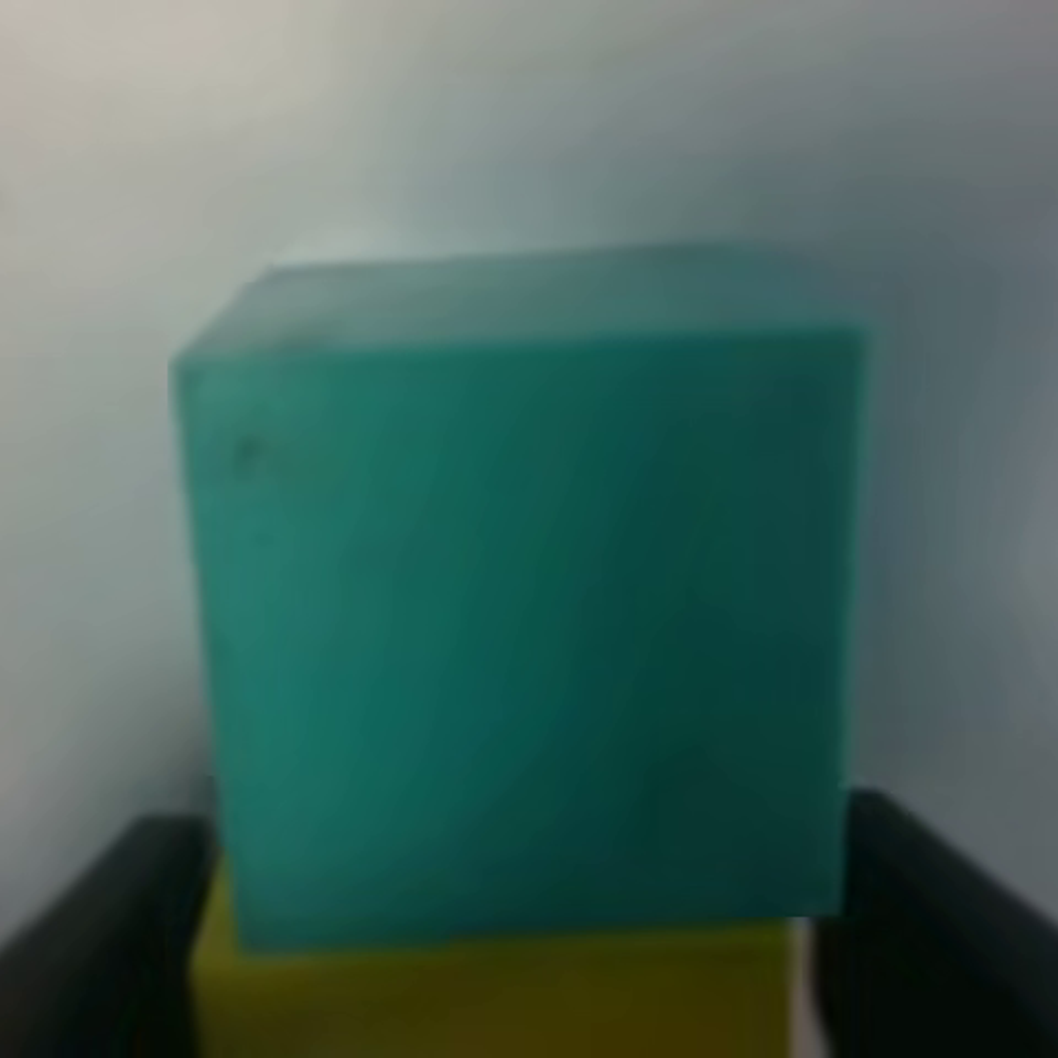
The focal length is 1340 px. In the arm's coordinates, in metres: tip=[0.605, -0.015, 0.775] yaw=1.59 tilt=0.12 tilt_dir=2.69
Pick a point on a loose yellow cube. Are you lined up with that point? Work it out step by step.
Loose yellow cube: at (492, 1006)
Where the gripper would land: (482, 865)
Offset right in the image ≈ -0.002 m
Offset up in the image ≈ 0.002 m
Image right, in the arm's axes = (cos(yaw), sin(yaw)) = (cos(1.59), sin(1.59)) = (-0.019, 1.000)
Image up, in the arm's axes = (-sin(yaw), cos(yaw)) = (-1.000, -0.019)
Move = offset right × image right + offset up × image up = -0.002 × (-0.019, 1.000) + 0.002 × (-1.000, -0.019) = (-0.002, -0.002) m
Target = tip + move = (0.605, -0.015) + (-0.002, -0.002) = (0.603, -0.017) m
Length of the move = √((-0.002)² + (-0.002)²) = 0.003 m
Lined up (within 0.02 m)? 0.003 < 0.02, so yes
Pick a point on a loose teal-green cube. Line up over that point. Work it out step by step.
Loose teal-green cube: at (516, 638)
Where the gripper would land: (482, 865)
Offset right in the image ≈ -0.001 m
Offset up in the image ≈ 0.030 m
Image right, in the arm's axes = (cos(yaw), sin(yaw)) = (cos(1.59), sin(1.59)) = (-0.019, 1.000)
Image up, in the arm's axes = (-sin(yaw), cos(yaw)) = (-1.000, -0.019)
Move = offset right × image right + offset up × image up = -0.001 × (-0.019, 1.000) + 0.030 × (-1.000, -0.019) = (-0.030, -0.002) m
Target = tip + move = (0.605, -0.015) + (-0.030, -0.002) = (0.575, -0.017) m
Length of the move = √((-0.030)² + (-0.002)²) = 0.030 m
Lined up already (within 0.02 m)? 0.030 ≥ 0.02, so no
